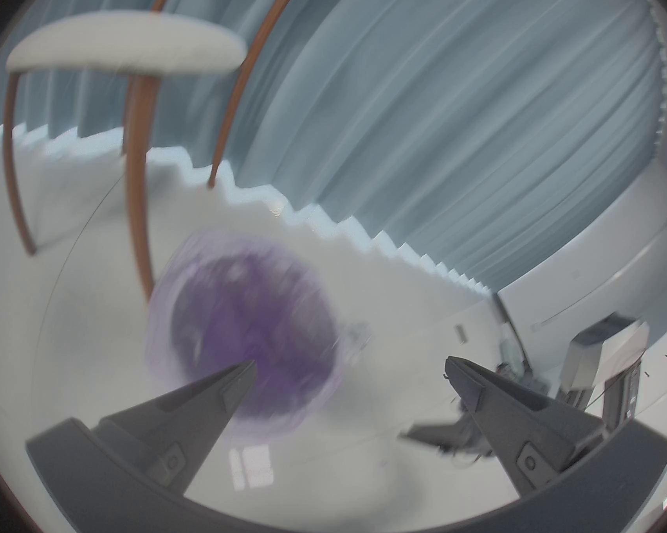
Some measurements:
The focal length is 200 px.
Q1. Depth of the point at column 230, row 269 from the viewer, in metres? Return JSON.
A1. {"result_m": 0.255}

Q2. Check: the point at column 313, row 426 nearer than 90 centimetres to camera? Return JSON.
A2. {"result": true}

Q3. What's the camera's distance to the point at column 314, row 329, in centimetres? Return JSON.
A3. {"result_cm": 29.1}

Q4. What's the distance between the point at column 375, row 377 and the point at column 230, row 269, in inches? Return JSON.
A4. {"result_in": 20.6}

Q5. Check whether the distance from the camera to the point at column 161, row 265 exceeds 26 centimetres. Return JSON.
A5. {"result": true}

